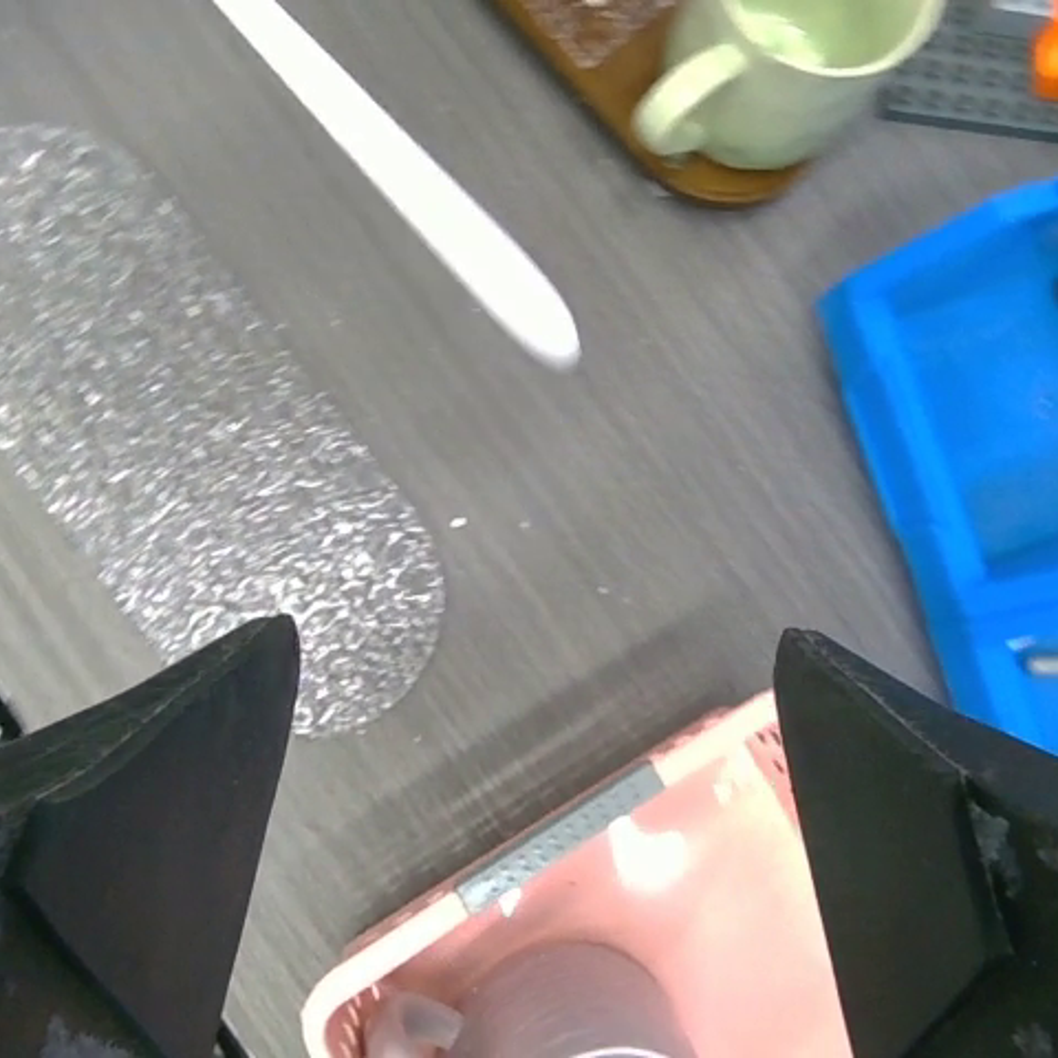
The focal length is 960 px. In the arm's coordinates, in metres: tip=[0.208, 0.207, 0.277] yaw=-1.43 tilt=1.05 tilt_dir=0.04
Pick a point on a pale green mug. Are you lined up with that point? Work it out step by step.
Pale green mug: at (779, 65)
Spot straight below the gripper: (434, 666)
Offset right in the image ≈ 0.112 m
Offset up in the image ≈ 0.213 m
Image right, in the arm's axes = (cos(yaw), sin(yaw)) = (cos(-1.43), sin(-1.43)) = (0.140, -0.990)
Image up, in the arm's axes = (-sin(yaw), cos(yaw)) = (0.990, 0.140)
Move = offset right · image right + offset up · image up = 0.112 · (0.140, -0.990) + 0.213 · (0.990, 0.140) = (0.227, -0.081) m
Target = tip + move = (0.208, 0.207) + (0.227, -0.081) = (0.435, 0.126) m
Length of the move = √(0.227² + (-0.081)²) = 0.241 m
Lined up (within 0.02 m)? 0.241 ≥ 0.02, so no
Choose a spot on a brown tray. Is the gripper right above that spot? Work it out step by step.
Brown tray: at (591, 45)
Spot straight below the gripper: (434, 666)
Offset right in the image ≈ 0.061 m
Offset up in the image ≈ 0.271 m
Image right, in the arm's axes = (cos(yaw), sin(yaw)) = (cos(-1.43), sin(-1.43)) = (0.140, -0.990)
Image up, in the arm's axes = (-sin(yaw), cos(yaw)) = (0.990, 0.140)
Move = offset right · image right + offset up · image up = 0.061 · (0.140, -0.990) + 0.271 · (0.990, 0.140) = (0.277, -0.022) m
Target = tip + move = (0.208, 0.207) + (0.277, -0.022) = (0.485, 0.185) m
Length of the move = √(0.277² + (-0.022)²) = 0.278 m
Lined up (within 0.02 m)? 0.278 ≥ 0.02, so no
